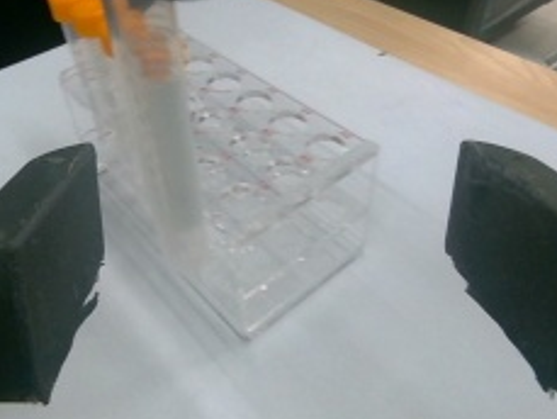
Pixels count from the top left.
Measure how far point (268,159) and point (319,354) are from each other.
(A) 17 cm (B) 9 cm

B

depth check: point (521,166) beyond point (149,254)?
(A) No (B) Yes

A

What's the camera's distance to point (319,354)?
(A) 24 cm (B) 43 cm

A

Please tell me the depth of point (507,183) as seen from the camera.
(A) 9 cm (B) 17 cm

A

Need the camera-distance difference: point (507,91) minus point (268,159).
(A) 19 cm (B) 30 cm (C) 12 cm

A

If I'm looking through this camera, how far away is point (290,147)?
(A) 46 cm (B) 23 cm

B

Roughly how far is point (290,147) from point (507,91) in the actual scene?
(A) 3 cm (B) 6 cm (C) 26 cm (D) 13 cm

C

